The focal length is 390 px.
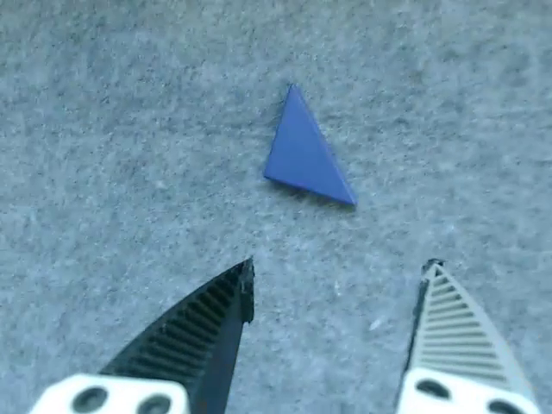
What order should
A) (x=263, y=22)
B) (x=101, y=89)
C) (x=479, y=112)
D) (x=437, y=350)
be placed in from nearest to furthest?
(x=437, y=350), (x=479, y=112), (x=263, y=22), (x=101, y=89)

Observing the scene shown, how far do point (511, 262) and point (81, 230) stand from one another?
0.216m

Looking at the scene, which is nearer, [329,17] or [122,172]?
[329,17]

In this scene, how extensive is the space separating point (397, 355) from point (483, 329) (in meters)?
0.101

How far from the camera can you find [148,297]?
20.9 centimetres

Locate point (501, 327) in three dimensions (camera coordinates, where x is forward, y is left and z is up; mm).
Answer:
(172, -99, -52)

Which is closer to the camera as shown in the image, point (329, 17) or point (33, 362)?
point (329, 17)

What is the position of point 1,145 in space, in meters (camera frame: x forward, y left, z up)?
(0.228, 0.161, 0.037)

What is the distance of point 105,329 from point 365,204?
0.155 m

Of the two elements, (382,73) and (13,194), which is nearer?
(382,73)

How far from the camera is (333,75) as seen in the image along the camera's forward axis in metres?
0.186

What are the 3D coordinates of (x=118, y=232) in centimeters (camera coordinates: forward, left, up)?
(21.3, 8.6, -1.3)

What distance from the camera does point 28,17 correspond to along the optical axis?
22.3 cm

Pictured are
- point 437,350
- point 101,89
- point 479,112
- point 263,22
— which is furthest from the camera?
point 101,89

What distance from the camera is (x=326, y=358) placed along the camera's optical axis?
0.615ft

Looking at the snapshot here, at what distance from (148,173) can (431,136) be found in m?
0.143

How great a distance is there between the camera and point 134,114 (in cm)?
20.9

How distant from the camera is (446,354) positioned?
0.269 feet

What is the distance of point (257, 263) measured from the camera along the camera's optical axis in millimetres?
195

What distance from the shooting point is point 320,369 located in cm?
18.8

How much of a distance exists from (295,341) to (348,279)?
41 mm

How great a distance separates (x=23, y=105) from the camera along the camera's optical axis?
22.4 cm

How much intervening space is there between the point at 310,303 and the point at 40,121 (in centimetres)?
18.1
